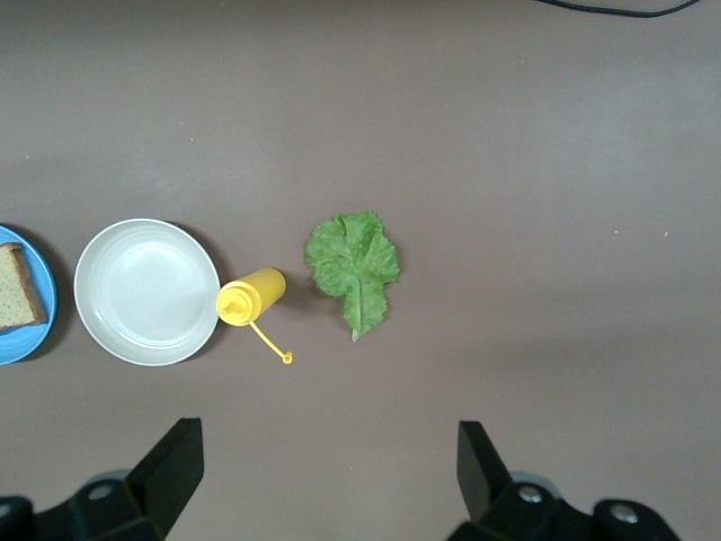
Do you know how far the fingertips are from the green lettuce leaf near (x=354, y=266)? ~410 millimetres
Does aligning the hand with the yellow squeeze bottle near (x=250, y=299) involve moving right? no
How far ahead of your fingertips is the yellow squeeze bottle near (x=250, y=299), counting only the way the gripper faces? ~286 millimetres
